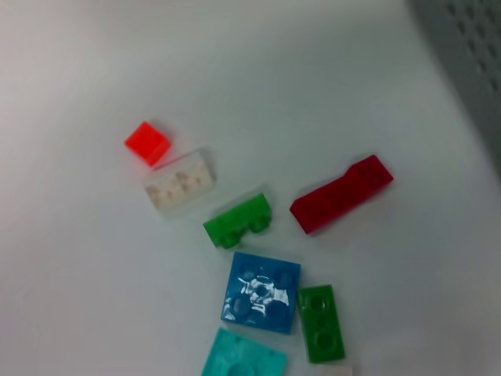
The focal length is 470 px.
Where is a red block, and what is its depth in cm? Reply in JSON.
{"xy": [318, 207], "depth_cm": 22.4}
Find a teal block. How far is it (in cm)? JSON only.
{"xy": [236, 356], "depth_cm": 20.3}
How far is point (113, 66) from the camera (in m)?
0.261
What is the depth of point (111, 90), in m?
0.256
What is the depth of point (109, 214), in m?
0.234
